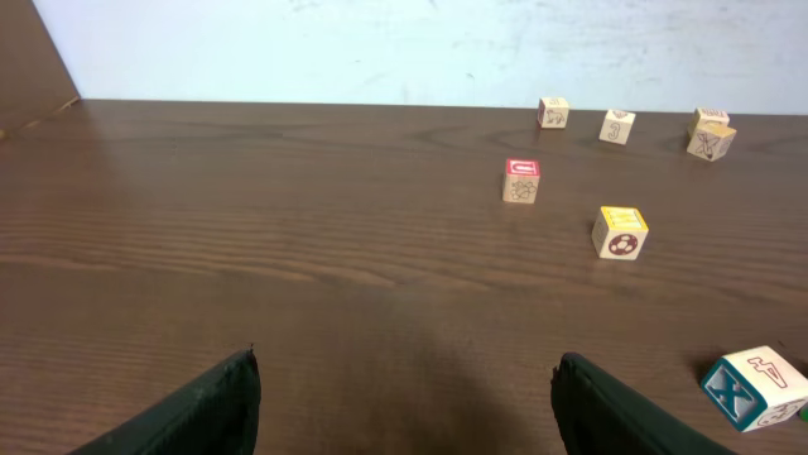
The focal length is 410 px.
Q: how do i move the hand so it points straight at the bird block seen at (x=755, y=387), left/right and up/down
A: In the wrist camera view, aligning the jaws with the bird block seen at (x=755, y=387) takes a move of 7.0 in right and 3.5 in down.
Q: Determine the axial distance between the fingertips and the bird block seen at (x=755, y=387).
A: Moving straight along its axis, the tool tip reaches the level of the bird block seen at (x=755, y=387) after 3.1 in.
